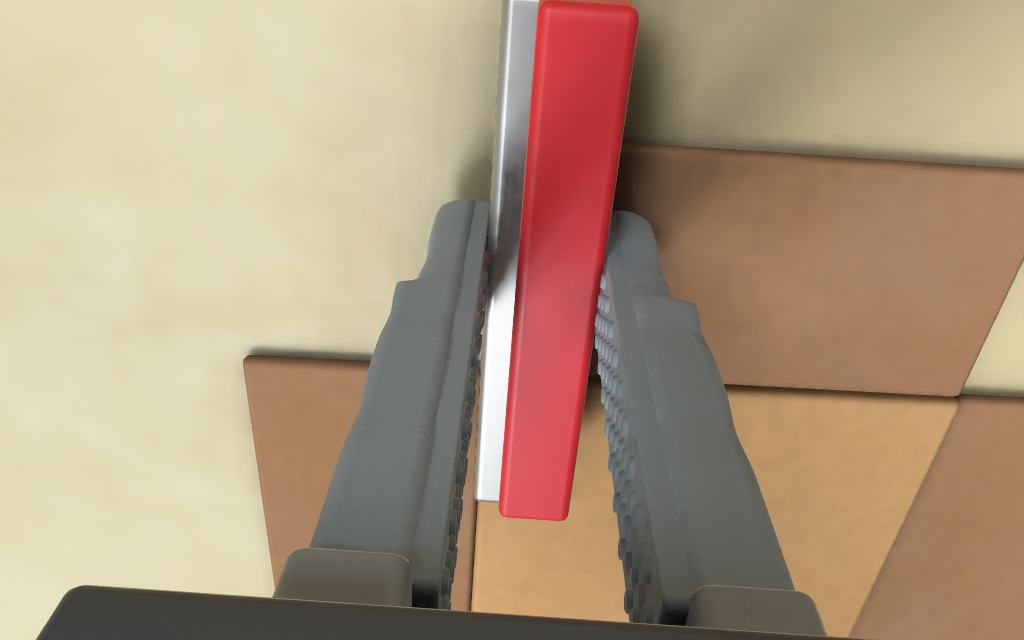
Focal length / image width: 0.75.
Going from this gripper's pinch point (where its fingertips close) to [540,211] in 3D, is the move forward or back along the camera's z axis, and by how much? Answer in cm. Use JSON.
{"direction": "back", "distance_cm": 3.1}

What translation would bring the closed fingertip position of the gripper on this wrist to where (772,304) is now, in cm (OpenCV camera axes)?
(5.4, 1.3, 1.2)

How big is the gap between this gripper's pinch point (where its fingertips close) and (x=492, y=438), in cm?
4.4

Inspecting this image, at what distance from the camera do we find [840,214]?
0.167 metres

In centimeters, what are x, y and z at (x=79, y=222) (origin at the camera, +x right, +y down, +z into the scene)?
(-9.7, -2.2, 17.3)

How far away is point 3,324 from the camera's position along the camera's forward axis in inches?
7.38

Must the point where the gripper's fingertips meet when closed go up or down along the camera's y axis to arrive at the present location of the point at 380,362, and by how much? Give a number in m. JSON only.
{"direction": "down", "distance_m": 0.023}

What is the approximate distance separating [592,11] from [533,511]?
105 mm

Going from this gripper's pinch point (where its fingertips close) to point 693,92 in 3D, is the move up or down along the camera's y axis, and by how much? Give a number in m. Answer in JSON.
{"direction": "up", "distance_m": 0.029}

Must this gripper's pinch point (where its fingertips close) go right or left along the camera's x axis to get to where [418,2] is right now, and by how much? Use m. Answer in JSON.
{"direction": "left", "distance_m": 0.024}

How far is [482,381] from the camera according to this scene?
6.40 inches

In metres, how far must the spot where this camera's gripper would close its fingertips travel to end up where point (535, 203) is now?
0.032

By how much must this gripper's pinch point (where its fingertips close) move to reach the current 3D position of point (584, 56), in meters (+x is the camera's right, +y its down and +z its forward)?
(0.005, -0.025, -0.045)

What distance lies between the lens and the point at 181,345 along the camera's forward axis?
191 millimetres

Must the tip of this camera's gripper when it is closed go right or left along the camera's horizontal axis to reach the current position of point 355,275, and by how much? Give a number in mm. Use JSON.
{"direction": "left", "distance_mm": 43}

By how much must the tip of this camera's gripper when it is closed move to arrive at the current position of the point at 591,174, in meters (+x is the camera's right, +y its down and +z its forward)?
(0.007, -0.008, -0.035)

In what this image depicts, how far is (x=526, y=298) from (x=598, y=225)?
20 millimetres

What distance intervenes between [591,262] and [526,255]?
0.012 metres

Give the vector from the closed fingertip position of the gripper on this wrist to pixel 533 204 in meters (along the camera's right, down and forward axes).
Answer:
(-0.003, -0.003, -0.032)

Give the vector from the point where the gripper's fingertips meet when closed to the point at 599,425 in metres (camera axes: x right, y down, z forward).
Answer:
(0.016, 0.044, 0.029)
